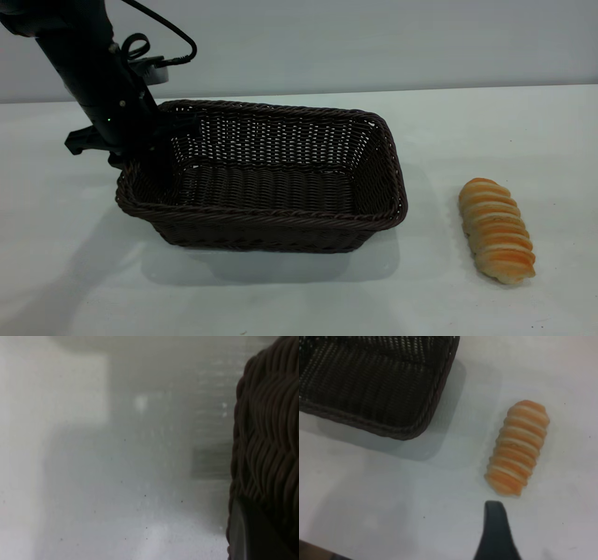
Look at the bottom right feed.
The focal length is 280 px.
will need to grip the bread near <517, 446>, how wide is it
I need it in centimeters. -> About 6.3 cm across.
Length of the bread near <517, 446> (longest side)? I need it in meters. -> I'd guess 0.148 m.
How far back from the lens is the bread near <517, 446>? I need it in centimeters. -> Close to 39.4 cm.
